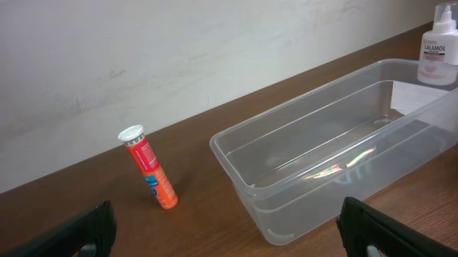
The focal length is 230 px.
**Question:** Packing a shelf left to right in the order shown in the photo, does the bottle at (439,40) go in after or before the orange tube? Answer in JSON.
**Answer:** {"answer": "after"}

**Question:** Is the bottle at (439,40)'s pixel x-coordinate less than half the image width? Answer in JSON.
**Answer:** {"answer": "no"}

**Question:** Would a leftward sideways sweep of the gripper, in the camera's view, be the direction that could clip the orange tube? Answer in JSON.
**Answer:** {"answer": "yes"}

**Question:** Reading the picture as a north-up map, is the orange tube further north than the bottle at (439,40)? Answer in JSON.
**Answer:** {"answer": "no"}

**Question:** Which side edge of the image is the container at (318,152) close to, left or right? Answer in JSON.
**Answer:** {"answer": "right"}

